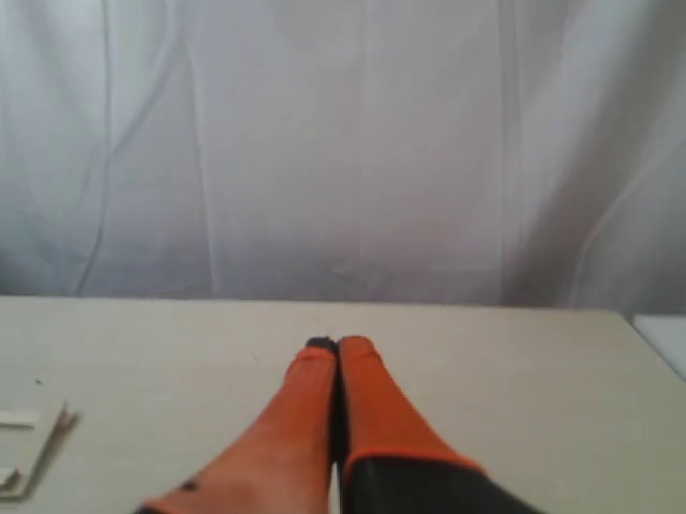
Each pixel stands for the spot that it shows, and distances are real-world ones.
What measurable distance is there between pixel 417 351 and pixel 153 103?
0.512 meters

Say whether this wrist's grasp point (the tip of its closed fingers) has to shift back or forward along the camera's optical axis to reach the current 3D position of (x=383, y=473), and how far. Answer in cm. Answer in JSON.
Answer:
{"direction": "back", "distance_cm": 5.3}

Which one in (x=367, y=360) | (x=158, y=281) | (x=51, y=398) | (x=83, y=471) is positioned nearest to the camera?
(x=367, y=360)

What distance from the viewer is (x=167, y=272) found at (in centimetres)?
88.5

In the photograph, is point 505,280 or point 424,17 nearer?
point 424,17

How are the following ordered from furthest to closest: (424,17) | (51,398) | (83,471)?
(424,17) → (51,398) → (83,471)

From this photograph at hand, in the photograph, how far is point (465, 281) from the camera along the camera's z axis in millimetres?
843

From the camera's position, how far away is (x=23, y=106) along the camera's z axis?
2.615ft

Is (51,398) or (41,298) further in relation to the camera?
(41,298)

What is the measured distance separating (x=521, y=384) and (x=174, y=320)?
43.9cm

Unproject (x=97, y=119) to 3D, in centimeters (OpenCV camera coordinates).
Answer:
(-36.4, -17.3, 79.2)

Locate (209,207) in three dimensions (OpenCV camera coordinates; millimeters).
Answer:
(-208, -45, 832)

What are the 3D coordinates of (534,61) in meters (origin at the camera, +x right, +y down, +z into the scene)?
(0.256, -0.232, 0.708)

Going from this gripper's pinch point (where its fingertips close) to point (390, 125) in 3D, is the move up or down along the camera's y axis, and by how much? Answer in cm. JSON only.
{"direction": "up", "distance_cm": 19.0}

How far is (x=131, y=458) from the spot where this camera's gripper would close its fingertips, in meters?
0.430

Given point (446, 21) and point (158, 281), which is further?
point (158, 281)

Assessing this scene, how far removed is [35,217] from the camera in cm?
87.4

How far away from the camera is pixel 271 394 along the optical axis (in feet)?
1.828

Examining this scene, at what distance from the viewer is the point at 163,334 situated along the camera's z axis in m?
0.671

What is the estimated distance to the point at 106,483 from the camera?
0.445 m

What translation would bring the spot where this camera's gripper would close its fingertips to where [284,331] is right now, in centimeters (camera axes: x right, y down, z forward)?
(-7.3, 9.1, 55.8)

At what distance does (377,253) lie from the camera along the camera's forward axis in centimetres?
83.8

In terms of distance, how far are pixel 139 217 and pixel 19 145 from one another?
208 mm

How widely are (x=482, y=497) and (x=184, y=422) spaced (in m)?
0.509

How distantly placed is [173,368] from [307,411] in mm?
563

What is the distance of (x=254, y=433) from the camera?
79 mm

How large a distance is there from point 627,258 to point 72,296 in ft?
2.985
